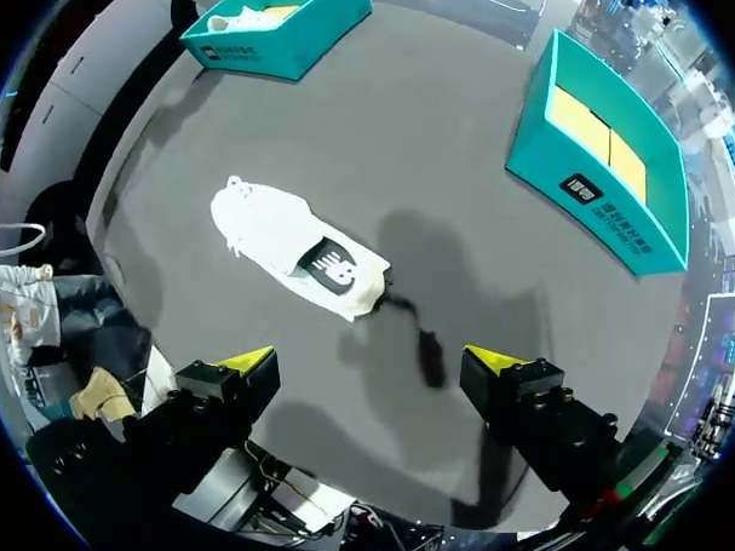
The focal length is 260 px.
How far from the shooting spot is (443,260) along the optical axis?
0.34 m

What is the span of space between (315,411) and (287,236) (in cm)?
26.5

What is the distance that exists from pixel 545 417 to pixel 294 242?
0.838 feet

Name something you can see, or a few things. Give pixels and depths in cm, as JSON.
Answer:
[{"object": "shoe", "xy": [298, 247], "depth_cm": 26.1}]

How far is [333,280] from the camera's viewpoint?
314mm

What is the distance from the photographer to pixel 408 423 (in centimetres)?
33.3

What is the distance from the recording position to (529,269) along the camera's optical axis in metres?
0.32

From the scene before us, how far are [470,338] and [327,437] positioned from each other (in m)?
0.27

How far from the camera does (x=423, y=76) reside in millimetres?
352

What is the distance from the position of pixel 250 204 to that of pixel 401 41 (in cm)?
45.0

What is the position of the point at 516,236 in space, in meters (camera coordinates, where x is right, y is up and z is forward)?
(0.218, 0.054, 0.328)

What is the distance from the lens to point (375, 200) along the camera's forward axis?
353 mm

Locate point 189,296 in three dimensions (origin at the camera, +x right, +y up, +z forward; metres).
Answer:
(-0.321, -0.042, 0.383)

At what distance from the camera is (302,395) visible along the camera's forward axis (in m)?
0.35

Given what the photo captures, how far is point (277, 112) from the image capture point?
1.244 feet

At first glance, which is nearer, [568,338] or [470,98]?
[568,338]

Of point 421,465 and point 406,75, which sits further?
point 406,75
